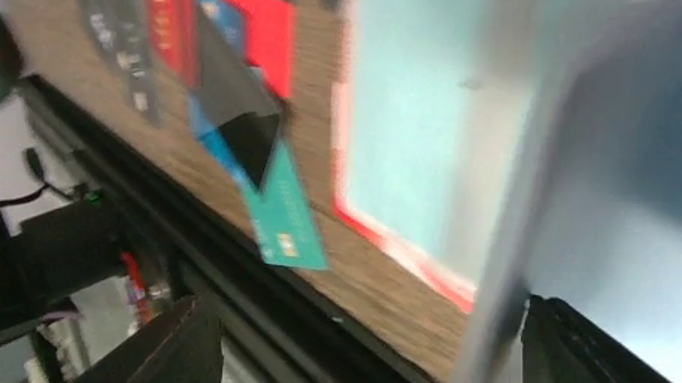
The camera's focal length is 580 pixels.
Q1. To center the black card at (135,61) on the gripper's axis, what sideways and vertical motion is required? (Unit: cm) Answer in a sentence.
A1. Move 13.5 cm to the left and 3.9 cm down.

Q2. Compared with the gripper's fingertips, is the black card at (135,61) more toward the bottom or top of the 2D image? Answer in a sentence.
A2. The black card at (135,61) is closer to the top edge than the gripper's fingertips.

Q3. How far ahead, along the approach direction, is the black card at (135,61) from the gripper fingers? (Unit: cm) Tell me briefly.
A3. Close to 24.2 cm.

